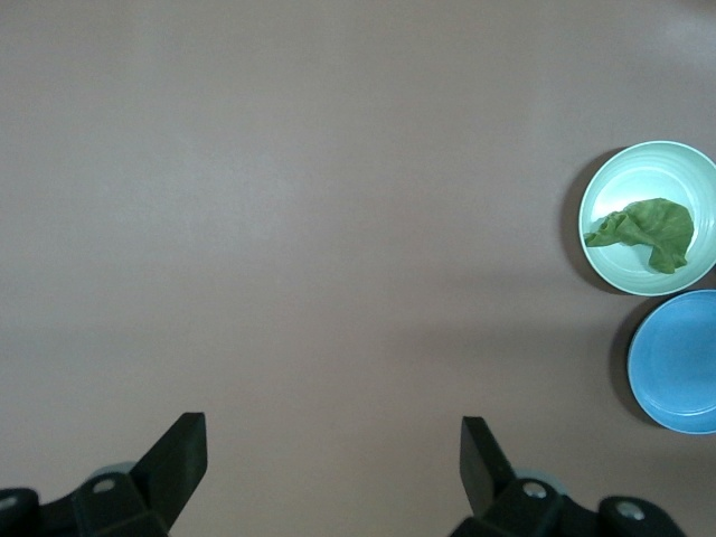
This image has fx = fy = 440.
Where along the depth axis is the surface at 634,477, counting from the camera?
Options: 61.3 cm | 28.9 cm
61.3 cm
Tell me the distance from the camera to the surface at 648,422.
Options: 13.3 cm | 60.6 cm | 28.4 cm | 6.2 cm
60.6 cm
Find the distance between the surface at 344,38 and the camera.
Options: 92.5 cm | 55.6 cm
55.6 cm
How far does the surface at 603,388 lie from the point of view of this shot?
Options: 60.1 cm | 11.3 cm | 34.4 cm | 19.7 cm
60.1 cm
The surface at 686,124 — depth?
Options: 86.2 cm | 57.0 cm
57.0 cm
